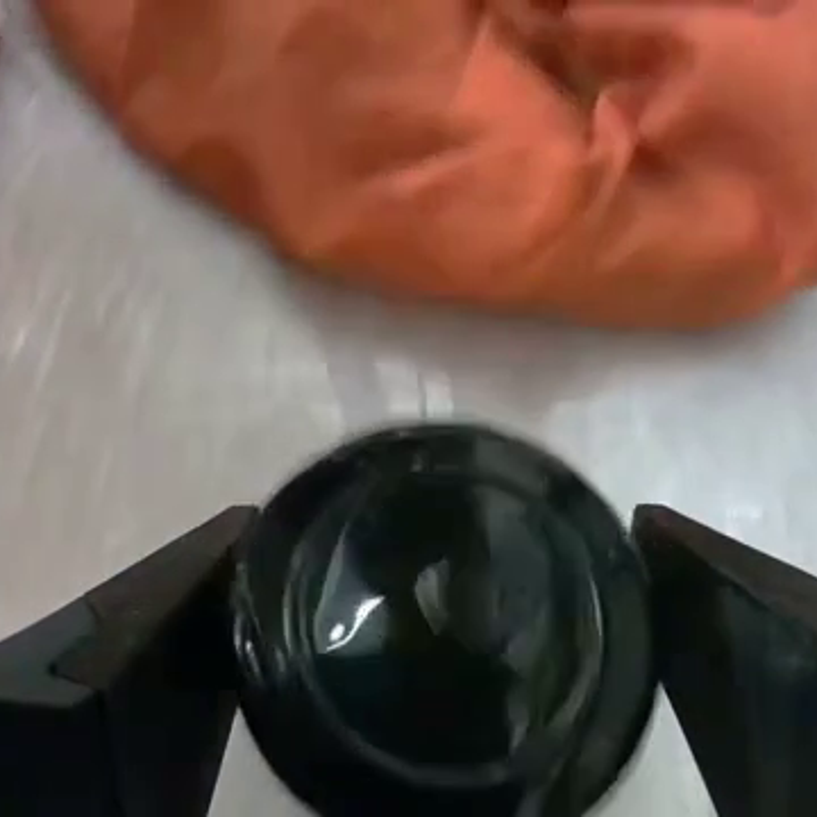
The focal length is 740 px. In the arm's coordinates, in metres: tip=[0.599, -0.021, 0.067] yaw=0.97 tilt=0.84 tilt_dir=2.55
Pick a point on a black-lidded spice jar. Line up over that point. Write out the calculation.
Black-lidded spice jar: pixel (439, 613)
Going straight down, the gripper lands at: (454, 543)
Error right in the image ≈ -0.004 m
Error up in the image ≈ -0.016 m
Image right, in the arm's axes = (cos(yaw), sin(yaw)) = (cos(0.97), sin(0.97)) = (0.565, 0.825)
Image up, in the arm's axes = (-sin(yaw), cos(yaw)) = (-0.825, 0.565)
Move = error right × image right + error up × image up = -0.004 × (0.565, 0.825) + (-0.016) × (-0.825, 0.565) = (0.011, -0.012) m
Goal = tip + move = (0.599, -0.021) + (0.011, -0.012) = (0.610, -0.033) m
Distance to move = √(0.011² + (-0.012)²) = 0.016 m
Lined up to begin with (within 0.02 m)? 0.016 < 0.02, so yes
